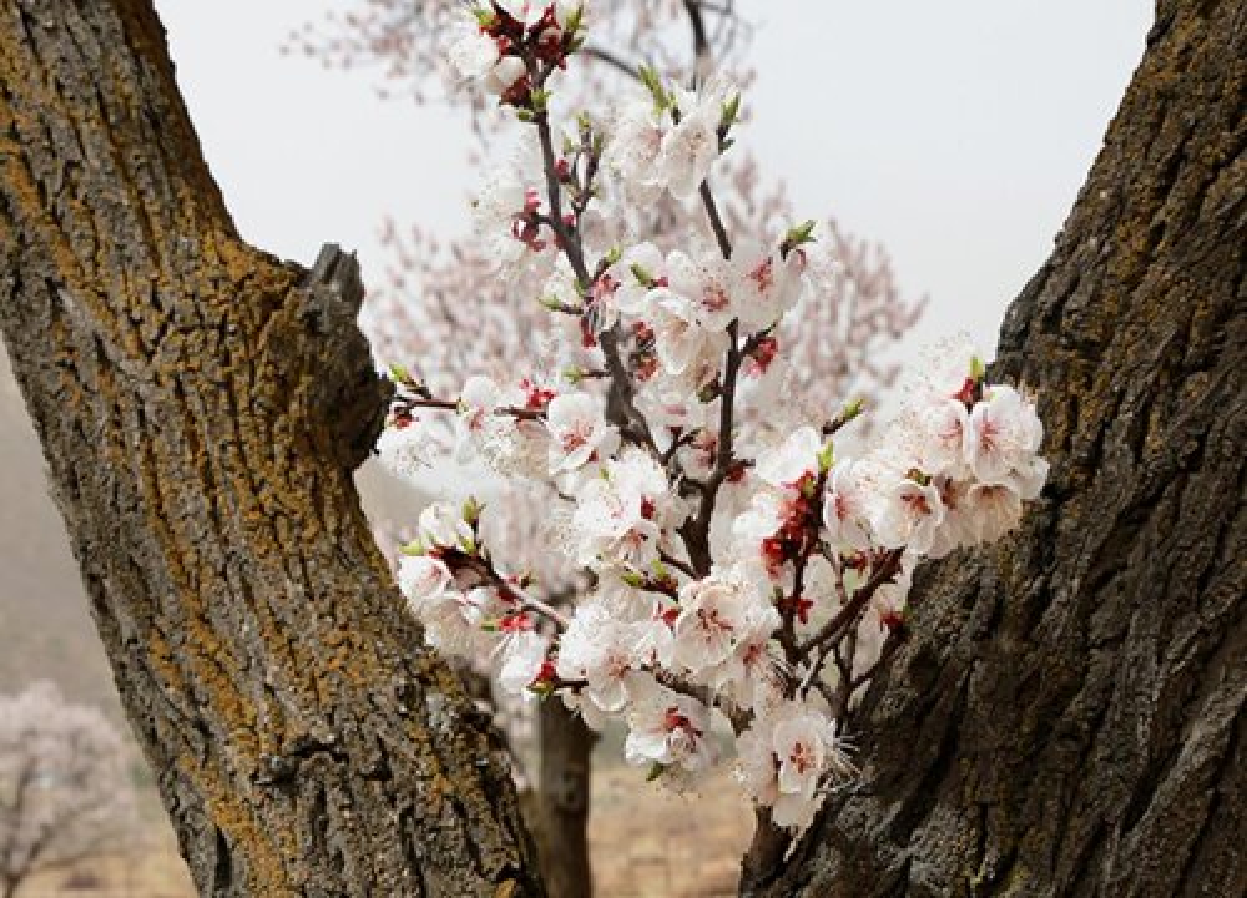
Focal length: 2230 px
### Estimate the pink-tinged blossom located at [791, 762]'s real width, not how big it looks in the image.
3.4 centimetres.

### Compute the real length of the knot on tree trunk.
7.7 centimetres.

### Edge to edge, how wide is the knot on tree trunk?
3.2 centimetres.

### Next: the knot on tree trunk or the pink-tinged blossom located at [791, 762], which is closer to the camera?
The pink-tinged blossom.

